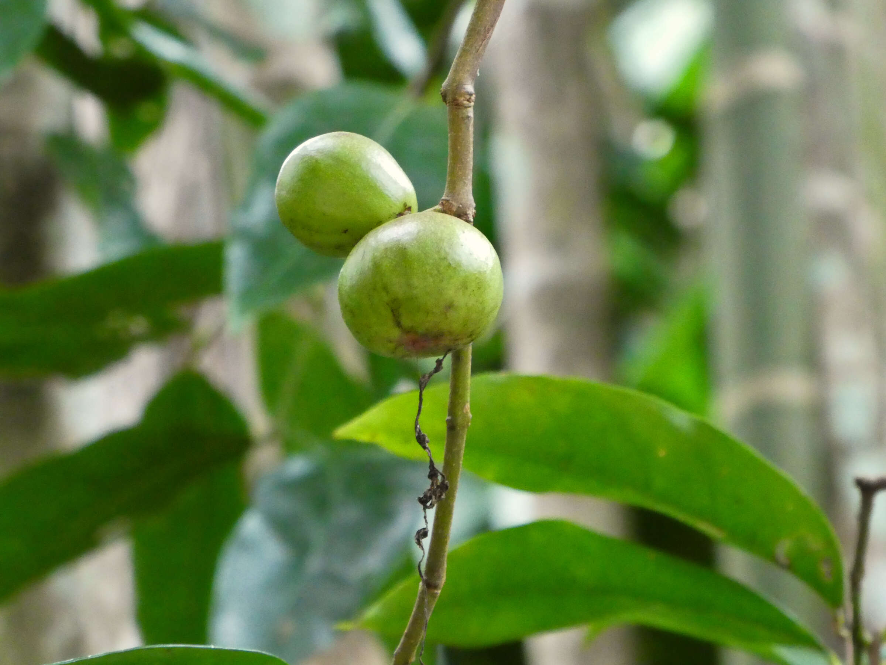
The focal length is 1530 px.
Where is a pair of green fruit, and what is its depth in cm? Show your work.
Pixel: (388, 248)
Opposite edges: (296, 149), (473, 339)
Size in the image = √((473 - 296)² + (339 - 149)²) = 260 px
True size ≈ 3.7 cm
Depth = focal length × true size / size in the image = 1530 × 3.7 / 260 = 21.8 cm
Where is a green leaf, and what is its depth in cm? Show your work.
Pixel: (625, 463)
Opposite edges: (381, 402), (831, 530)
Size in the image = √((831 - 381)² + (530 - 402)²) = 468 px
True size ≈ 9.1 cm
Depth = focal length × true size / size in the image = 1530 × 9.1 / 468 = 29.8 cm
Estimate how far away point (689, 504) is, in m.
0.302
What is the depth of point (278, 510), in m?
0.382
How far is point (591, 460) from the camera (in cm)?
30.0
